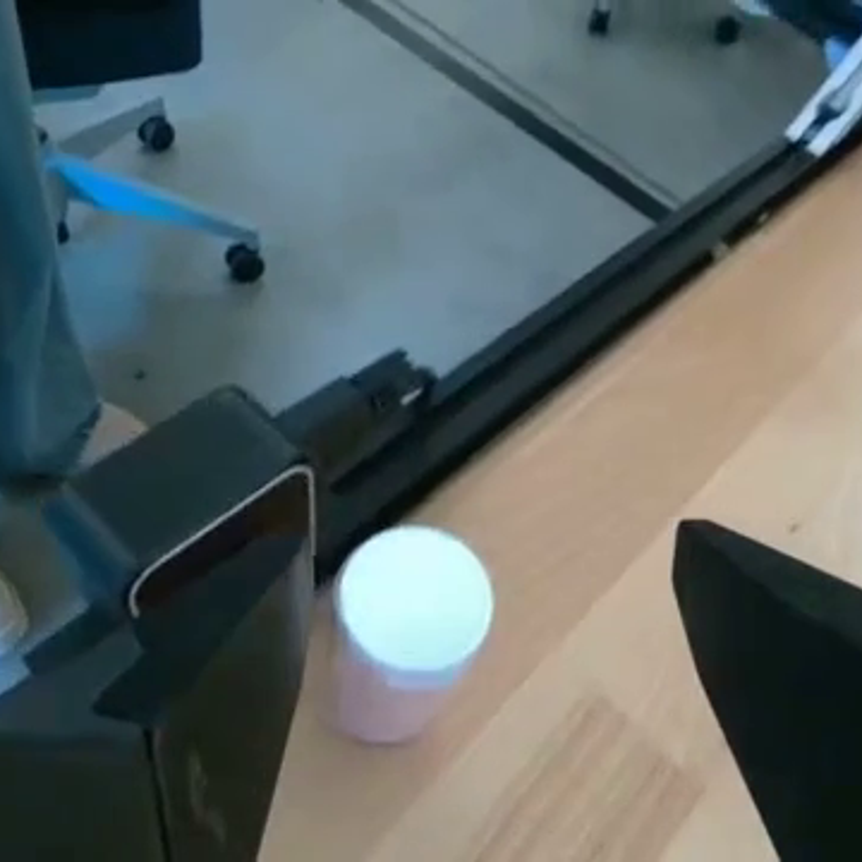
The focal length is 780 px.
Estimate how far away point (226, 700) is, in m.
0.069
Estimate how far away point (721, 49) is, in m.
2.184
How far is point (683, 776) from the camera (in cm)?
18.1
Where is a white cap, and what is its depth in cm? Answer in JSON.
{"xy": [415, 585], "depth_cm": 13.2}
